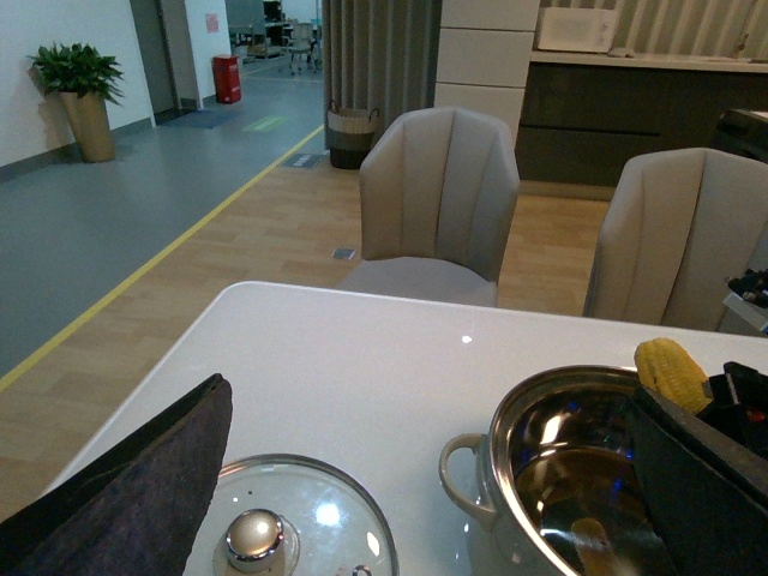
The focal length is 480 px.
### Project the fingertip-to-lid at (x=324, y=527) vector onto the approach axis: how long is it? A rough figure will do.
About 20 cm, forward only.

### Robot self-check: advance 50 cm in gripper direction; still short of the pot at (x=556, y=507)? Yes or no?
No

### how far is the lid at (x=324, y=527) off the gripper centerline, left or right? A rough figure will do.
About 6 cm to the left.

### How far must the end effector move forward until its tips are level with the corn at (x=667, y=371)? A rough figure will do.
20 cm from the fingertips.

### From the wrist camera view, is the pot at (x=556, y=507) on the gripper's left side? Yes or no?
No

### You're trying to reach the corn at (x=667, y=371). Move left or right?
I'd say right.

### wrist cam says up or down from the gripper axis for the lid at (x=324, y=527)?
I'd say down.

